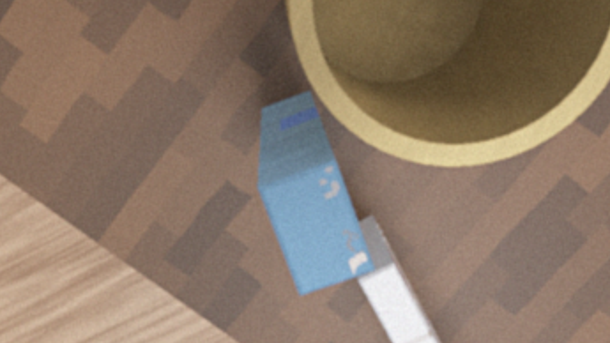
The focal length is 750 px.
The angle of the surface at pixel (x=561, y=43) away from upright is 1 degree.
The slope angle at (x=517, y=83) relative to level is 89 degrees.
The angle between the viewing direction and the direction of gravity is 14 degrees.
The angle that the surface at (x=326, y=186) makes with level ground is 0 degrees.
